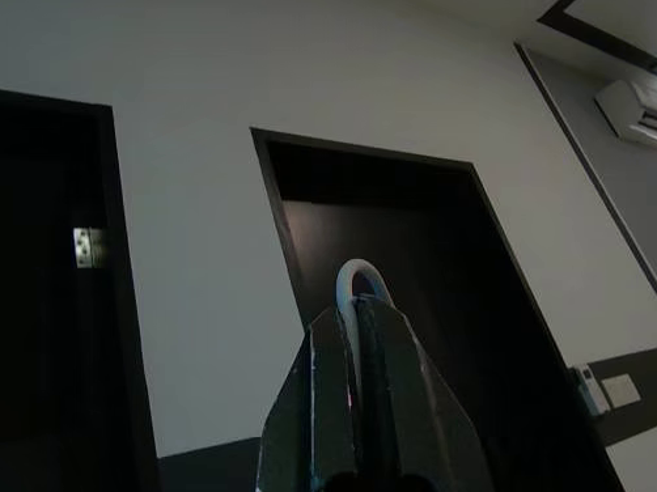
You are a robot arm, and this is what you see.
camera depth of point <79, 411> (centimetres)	81
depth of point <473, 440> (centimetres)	8
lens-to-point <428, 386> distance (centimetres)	8
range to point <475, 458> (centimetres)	8
